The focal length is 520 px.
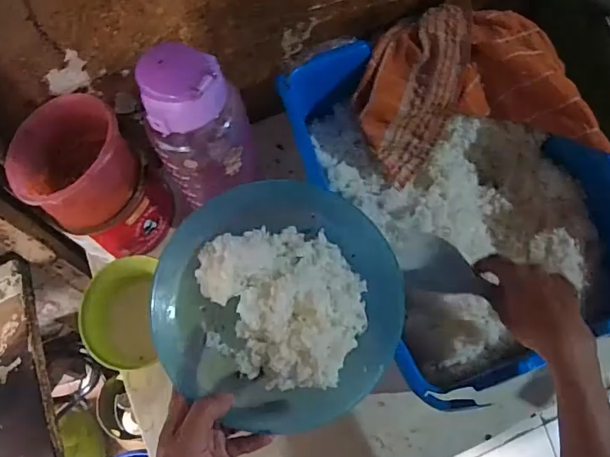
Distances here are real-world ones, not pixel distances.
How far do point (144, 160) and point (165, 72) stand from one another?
0.635ft

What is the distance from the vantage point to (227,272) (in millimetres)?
443

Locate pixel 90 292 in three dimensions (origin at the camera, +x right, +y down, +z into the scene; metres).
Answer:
(-0.279, 0.078, 0.636)

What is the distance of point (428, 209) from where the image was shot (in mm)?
631

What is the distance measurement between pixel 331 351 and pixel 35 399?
0.480 m

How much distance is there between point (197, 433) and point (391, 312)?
0.636ft

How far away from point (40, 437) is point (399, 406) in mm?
503

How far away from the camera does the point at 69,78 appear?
573 millimetres

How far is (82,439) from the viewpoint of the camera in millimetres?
1218

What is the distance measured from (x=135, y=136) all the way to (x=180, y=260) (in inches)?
10.66

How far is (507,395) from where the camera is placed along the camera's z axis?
586mm

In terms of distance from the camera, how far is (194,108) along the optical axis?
495 millimetres

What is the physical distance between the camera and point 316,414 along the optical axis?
17.29 inches

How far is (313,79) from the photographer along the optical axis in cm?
63.2

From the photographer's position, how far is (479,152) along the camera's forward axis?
70.7cm

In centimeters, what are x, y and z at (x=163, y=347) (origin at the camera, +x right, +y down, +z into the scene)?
(-12.5, 10.3, 43.8)

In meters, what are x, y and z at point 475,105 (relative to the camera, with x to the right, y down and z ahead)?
(0.221, -0.166, 0.648)

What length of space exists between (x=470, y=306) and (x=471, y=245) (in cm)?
7.9
